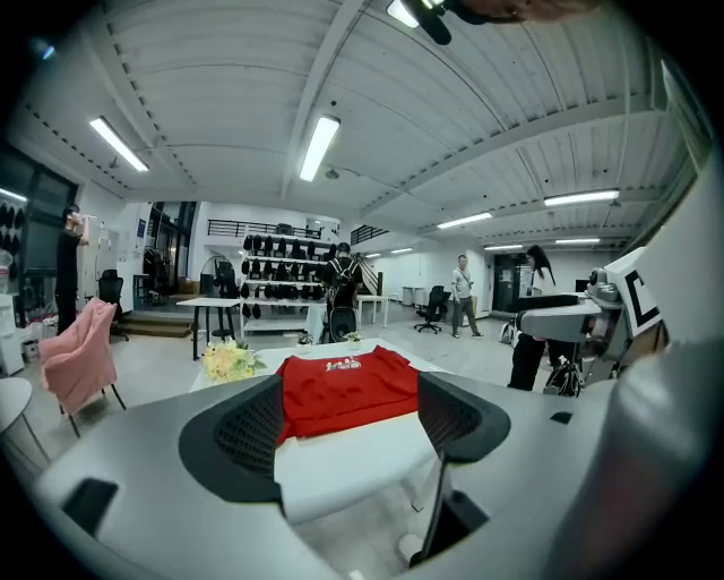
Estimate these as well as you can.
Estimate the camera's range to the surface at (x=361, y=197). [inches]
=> 132.6 inches
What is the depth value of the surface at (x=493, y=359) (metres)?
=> 2.215 metres
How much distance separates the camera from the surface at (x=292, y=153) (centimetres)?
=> 172.6 centimetres
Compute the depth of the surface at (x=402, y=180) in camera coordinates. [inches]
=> 102.9 inches
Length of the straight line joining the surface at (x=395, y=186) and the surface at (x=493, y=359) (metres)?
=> 3.440 metres
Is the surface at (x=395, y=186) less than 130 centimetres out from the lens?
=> Nope
